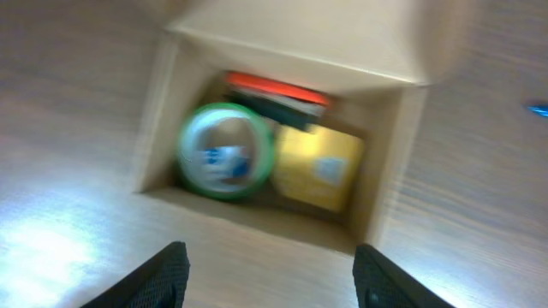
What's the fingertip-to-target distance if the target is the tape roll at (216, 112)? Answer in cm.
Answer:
Distance from the fingertips to the tape roll: 19.7 cm.
